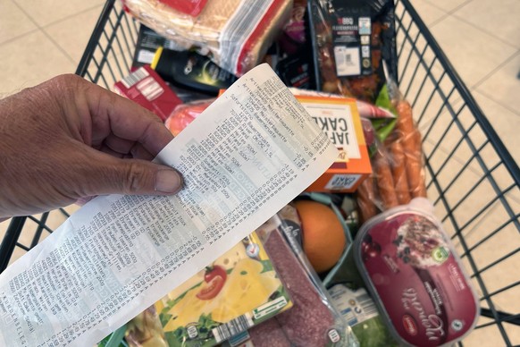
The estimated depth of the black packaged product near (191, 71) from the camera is 37.4 in.
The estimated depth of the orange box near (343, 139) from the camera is 33.3 in.
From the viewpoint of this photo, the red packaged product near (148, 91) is 36.0 in away.
